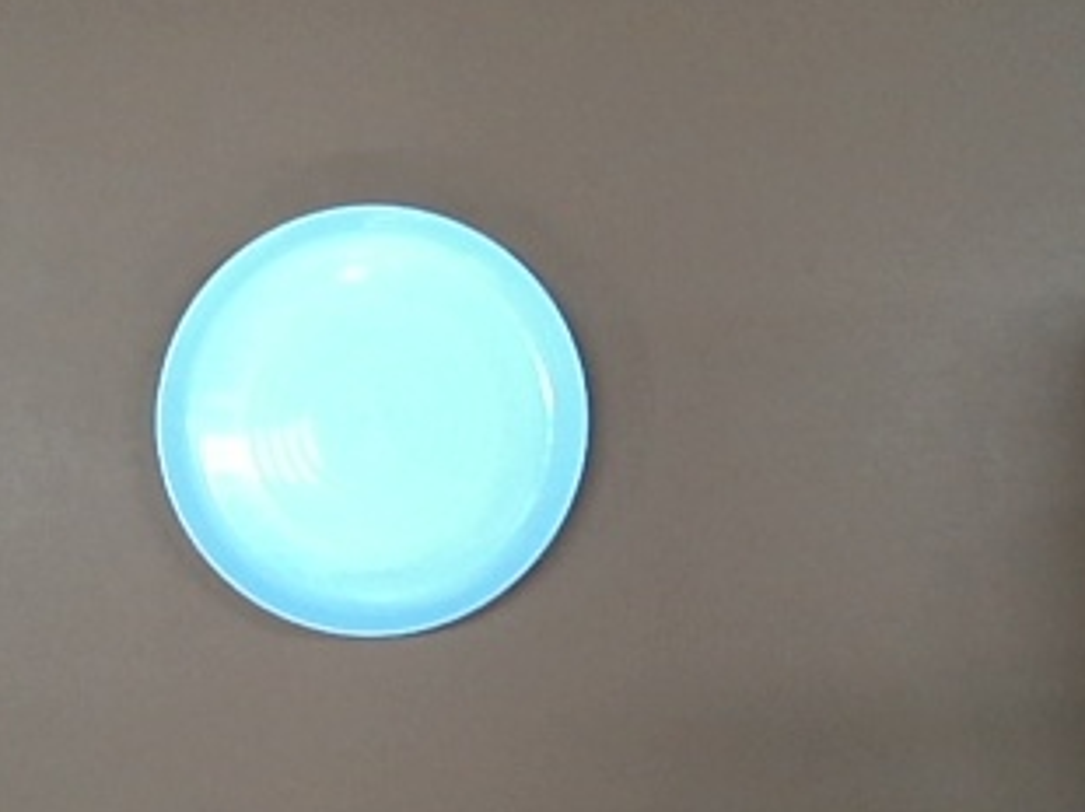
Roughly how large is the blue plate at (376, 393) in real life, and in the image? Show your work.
Physical span ≈ 18.7 cm
Edges: (372, 204), (372, 635)
Span in pixels = 635 - 204 = 431 px
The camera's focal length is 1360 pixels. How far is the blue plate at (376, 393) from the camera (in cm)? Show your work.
Distance from the camera = focal length * physical span / span in pixels = 1360 * 18.7 / 431 = 59.0 cm
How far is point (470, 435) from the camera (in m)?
0.594
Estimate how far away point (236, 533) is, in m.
0.593
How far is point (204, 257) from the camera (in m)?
0.607
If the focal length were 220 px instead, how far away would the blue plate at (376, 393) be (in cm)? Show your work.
Distance from the camera = focal length * physical span / span in pixels = 220 * 18.7 / 431 = 9.5 cm
